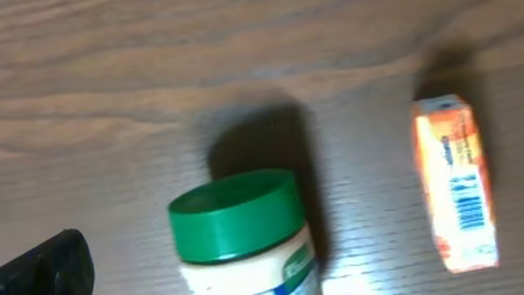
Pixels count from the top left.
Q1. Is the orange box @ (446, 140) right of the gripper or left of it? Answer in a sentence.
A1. In this image, the orange box @ (446, 140) sits on the gripper's right.

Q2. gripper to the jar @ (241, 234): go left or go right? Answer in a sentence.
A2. The jar @ (241, 234) lies to the gripper's left.

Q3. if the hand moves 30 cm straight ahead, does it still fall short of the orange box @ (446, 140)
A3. nope

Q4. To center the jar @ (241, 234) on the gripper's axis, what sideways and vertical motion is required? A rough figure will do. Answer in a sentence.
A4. The alignment correction needed for the jar @ (241, 234) in the tool frame is 3 cm left and 7 cm down.

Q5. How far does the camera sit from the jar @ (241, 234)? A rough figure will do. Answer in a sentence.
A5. In camera coordinates, the jar @ (241, 234) has a depth of 21 cm.

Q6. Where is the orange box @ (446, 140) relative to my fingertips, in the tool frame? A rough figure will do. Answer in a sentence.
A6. In the gripper's frame, the offset from the fingertips to the orange box @ (446, 140) is 6 cm right, 3 cm down and 11 cm forward.

